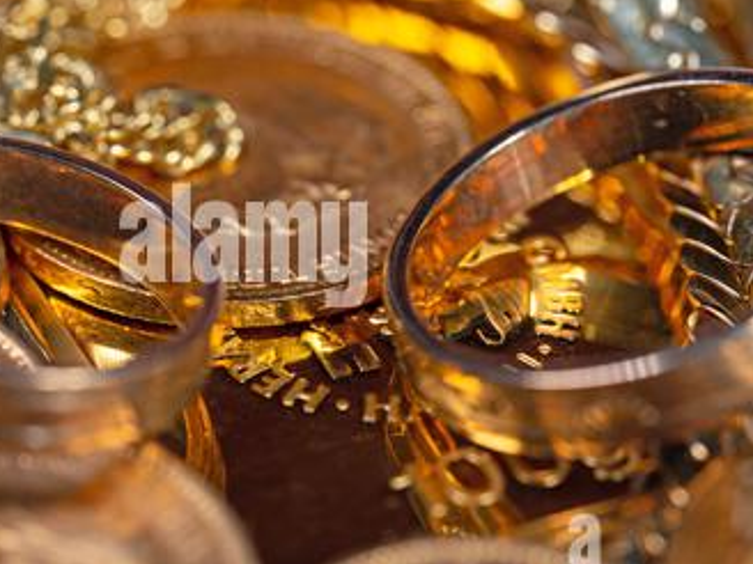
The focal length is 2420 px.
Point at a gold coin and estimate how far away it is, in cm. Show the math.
Location: (304, 138)
Opposite edges: (171, 24), (400, 221)
Apparent size = √((400 - 171)² + (221 - 24)²) = 302 px
True size ≈ 1.7 cm
Distance = focal length × true size / apparent size = 2420 × 1.7 / 302 = 13.6 cm
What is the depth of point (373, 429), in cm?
11.7
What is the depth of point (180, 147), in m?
0.131
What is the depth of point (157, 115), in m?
0.131
